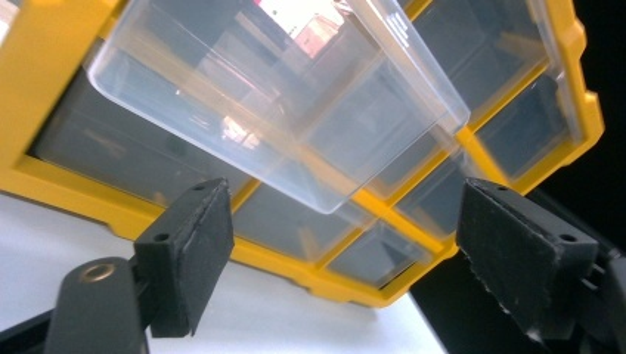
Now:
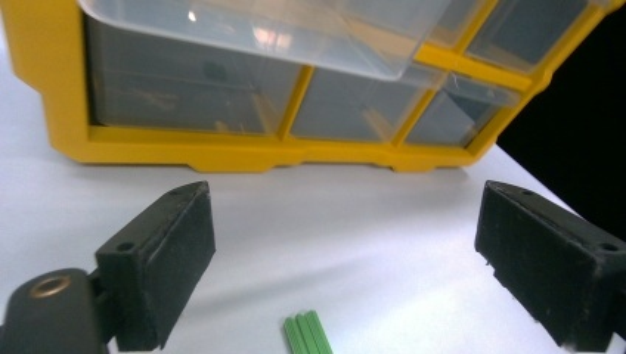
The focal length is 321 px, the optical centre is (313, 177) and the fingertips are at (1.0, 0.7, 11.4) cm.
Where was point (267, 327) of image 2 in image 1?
out of view
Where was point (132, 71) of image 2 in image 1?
[98, 121]
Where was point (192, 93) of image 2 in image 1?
[145, 157]
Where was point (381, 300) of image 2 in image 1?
out of view
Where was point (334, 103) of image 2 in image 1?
[273, 212]
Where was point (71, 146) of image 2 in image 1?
out of view
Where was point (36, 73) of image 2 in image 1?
out of view
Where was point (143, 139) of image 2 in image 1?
[74, 184]
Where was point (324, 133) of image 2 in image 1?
[255, 236]
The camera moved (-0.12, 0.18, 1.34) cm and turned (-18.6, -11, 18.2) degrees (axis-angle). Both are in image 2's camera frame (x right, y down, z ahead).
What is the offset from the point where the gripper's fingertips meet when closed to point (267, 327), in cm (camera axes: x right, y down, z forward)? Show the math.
Match in image 1: out of view, so can't triangulate
Estimated depth ≈ 16.3 cm
Right of the camera = (x - centre x) · depth / focal length = (267 - 313) · 16.3 / 321 = -2.3 cm
Down from the camera = (y - centre y) · depth / focal length = (327 - 177) · 16.3 / 321 = 7.6 cm
Offset = (right, down, depth) - fingertips = (-2.3, 7.6, 16.3) - (1.0, 0.7, 11.4) = (-3.3, 6.9, 4.9) cm
Between the fingers? no
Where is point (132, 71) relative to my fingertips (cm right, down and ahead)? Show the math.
Match in image 1: (98, 121)
Lens distortion: small, but the shift is too small to rely on once the turn is undone
Estimated depth ≈ 17.5 cm
Right of the camera = (x - centre x) · depth / focal length = (132 - 313) · 17.5 / 321 = -9.9 cm
Down from the camera = (y - centre y) · depth / focal length = (71 - 177) · 17.5 / 321 = -5.8 cm
Offset = (right, down, depth) - fingertips = (-9.9, -5.8, 17.5) - (1.0, 0.7, 11.4) = (-10.9, -6.5, 6.1) cm
Between the fingers? no
